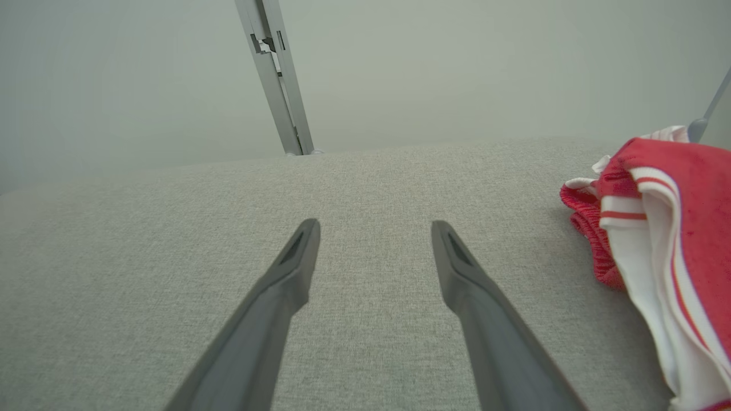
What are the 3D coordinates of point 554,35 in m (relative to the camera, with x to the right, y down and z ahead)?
(0.372, -0.333, 0.537)

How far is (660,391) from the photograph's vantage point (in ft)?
0.441

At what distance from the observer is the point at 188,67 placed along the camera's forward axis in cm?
59.4

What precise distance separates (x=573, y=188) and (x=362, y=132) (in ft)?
1.679

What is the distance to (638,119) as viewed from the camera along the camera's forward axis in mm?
635

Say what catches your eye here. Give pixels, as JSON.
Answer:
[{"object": "garment", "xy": [703, 194]}]

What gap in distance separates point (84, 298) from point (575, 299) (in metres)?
0.365

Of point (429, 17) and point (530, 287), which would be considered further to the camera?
point (429, 17)

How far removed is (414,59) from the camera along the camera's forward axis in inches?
22.49

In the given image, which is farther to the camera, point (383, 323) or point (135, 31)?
point (135, 31)

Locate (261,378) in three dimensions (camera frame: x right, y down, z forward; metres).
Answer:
(-0.023, 0.038, 0.061)

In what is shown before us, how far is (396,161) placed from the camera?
0.354 metres

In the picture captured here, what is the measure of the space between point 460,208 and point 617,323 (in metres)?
0.133

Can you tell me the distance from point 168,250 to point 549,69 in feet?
2.377

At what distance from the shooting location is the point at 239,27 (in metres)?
0.551

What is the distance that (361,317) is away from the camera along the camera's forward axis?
181 millimetres

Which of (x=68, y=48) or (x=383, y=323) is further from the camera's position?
(x=68, y=48)

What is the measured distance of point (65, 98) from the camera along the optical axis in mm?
626
